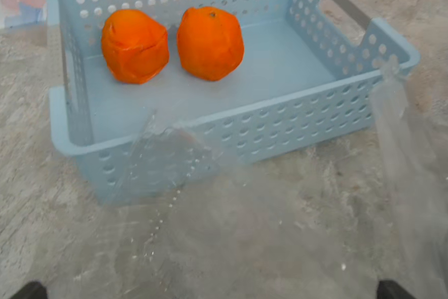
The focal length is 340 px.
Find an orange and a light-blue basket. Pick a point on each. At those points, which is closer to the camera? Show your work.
Orange: at (208, 34), depth ~ 34.8 cm
Light-blue basket: at (293, 100), depth ~ 26.0 cm
Comparison: 26.0 < 34.8
Closer to the camera: light-blue basket
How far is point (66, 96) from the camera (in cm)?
25.1
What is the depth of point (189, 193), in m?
0.294
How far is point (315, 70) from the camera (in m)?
0.403
